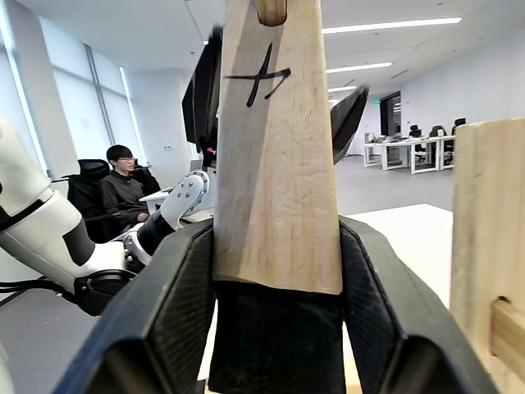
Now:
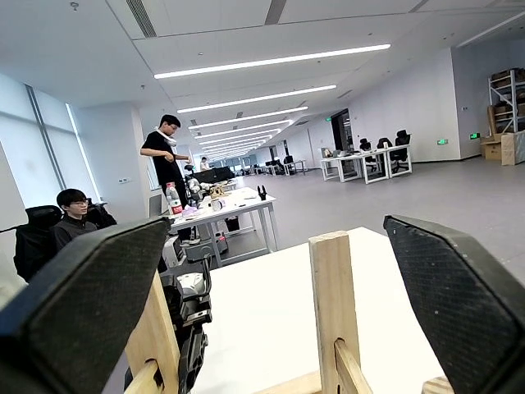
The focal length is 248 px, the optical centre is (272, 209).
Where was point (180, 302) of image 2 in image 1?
hidden
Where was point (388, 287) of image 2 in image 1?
hidden
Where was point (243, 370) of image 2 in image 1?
hidden
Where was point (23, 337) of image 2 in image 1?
on the gripper
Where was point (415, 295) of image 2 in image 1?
on the gripper
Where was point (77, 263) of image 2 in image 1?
on the gripper
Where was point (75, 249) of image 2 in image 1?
on the gripper
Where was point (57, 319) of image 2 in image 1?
on the gripper
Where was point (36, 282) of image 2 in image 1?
on the gripper
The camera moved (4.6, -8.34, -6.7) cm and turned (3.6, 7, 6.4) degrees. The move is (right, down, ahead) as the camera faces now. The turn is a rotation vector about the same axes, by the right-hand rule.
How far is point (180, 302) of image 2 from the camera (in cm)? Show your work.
Same point in image 1: hidden, so can't triangulate
Estimated depth ≈ 25.7 cm
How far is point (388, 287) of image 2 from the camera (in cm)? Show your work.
Same point in image 1: hidden, so can't triangulate
Estimated depth ≈ 53.1 cm
